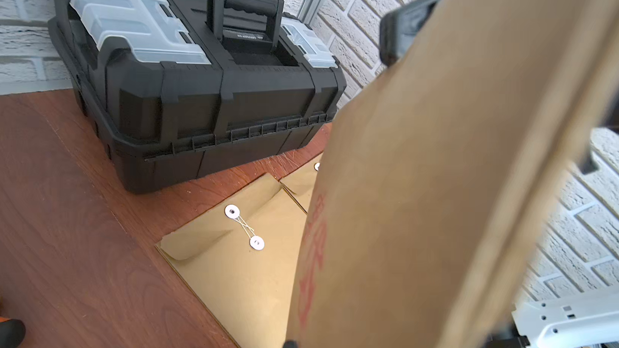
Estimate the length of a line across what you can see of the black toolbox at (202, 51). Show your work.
Physical span ≈ 37.5 cm
Opposite edges: (74, 90), (300, 23)
Span in the image = √((300 - 74)² + (90 - 23)²) = 236 px
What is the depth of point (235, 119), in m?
0.35
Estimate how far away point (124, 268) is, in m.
0.31
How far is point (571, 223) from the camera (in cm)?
55.4
